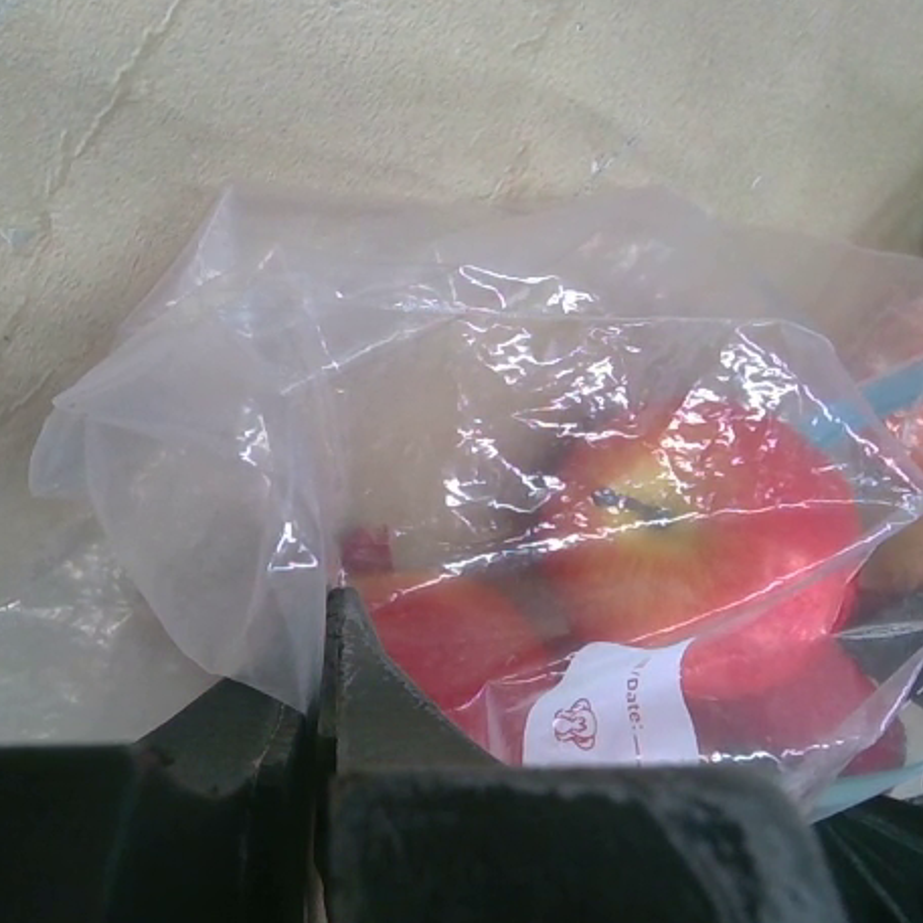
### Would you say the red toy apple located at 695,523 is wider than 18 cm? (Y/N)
N

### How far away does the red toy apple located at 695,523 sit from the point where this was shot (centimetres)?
around 21.2 cm

